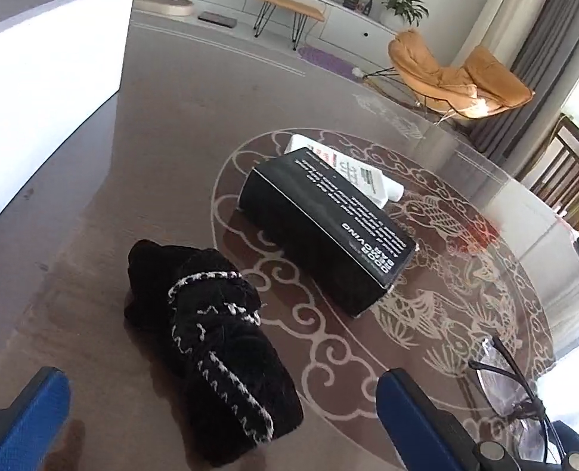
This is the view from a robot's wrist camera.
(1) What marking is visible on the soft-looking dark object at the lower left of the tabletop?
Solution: It is marked with pale, bumpy bands that resemble strings of small beads.
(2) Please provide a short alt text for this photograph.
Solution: Gripper view of dark objects on a tabletop
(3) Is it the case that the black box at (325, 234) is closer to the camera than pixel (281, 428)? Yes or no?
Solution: No
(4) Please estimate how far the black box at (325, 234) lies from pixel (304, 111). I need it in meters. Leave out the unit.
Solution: 0.225
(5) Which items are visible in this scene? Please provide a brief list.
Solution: Black box, dark object with pale bands, white object, orange-brown chair, gripper fingers
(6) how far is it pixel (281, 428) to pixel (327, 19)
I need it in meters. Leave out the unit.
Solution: 2.758
